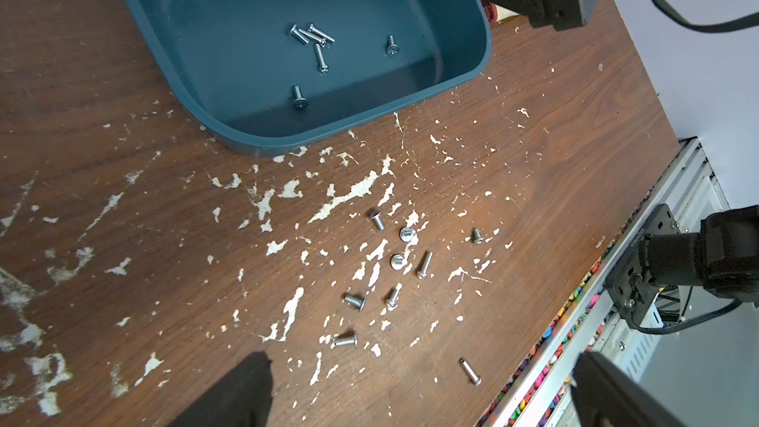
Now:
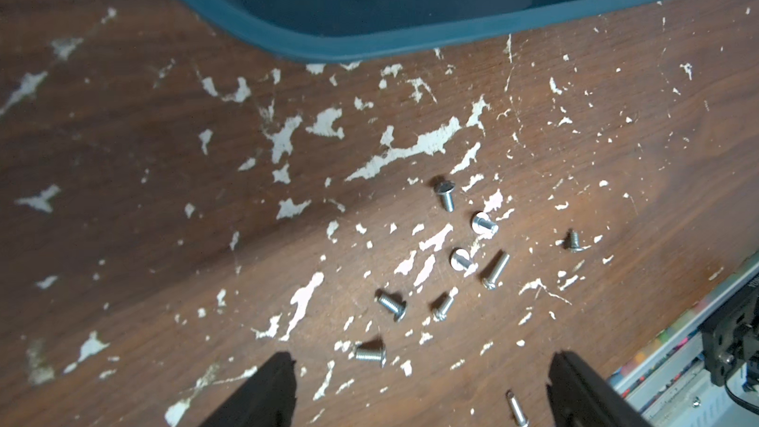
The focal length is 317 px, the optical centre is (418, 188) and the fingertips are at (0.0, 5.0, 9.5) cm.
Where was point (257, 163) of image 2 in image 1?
[250, 222]
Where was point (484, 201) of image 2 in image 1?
[405, 220]
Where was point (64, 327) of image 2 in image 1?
[134, 352]
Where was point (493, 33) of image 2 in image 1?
[381, 113]
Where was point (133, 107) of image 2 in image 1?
[172, 202]
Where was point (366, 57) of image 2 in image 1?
[309, 142]
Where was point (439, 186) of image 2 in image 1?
[371, 215]
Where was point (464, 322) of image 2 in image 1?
[412, 308]
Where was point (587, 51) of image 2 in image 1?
[450, 115]
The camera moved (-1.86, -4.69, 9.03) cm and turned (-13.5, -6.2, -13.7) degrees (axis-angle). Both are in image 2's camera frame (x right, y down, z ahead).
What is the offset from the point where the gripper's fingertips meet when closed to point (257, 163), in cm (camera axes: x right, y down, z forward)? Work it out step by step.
Match in image 1: (250, 222)
Lens distortion: small, but non-square pixels can throw off triangulation
Estimated depth ≈ 14.0 cm
Right of the camera = (x - centre x) * depth / focal length = (257 - 418) * 14.0 / 317 = -7.1 cm
Down from the camera = (y - centre y) * depth / focal length = (163 - 188) * 14.0 / 317 = -1.1 cm
From the fingertips = (right, down, depth) - fingertips = (-7.1, -1.1, 14.0) - (0.0, 5.0, 9.5) = (-7.1, -6.1, 4.5) cm
Between the fingers? no
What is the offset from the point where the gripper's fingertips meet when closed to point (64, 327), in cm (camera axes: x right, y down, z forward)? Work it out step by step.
Match in image 1: (134, 352)
Lens distortion: small
With the camera's turn undone = (134, 352) rotated by (13.5, 6.2, 13.7) degrees = (187, 201)
Disparity in y = 201 - 327 = -126 px
Pixels from centre = 201 - 188 = 13 px
Depth = (focal length * move down - pixels from centre * move ahead) / disparity = (317 * (-4.69) - 13 * 9.03) / (-126) = (-1486.73 - 117.39) / (-126) = -1604.12 / (-126) = 12.7 cm
Right of the camera ≈ -14.3 cm
Down from the camera ≈ 5.3 cm
From the fingertips = (right, down, depth) - fingertips = (-14.3, 5.3, 12.7) - (0.0, 5.0, 9.5) = (-14.3, 0.3, 3.2) cm
Between the fingers? no
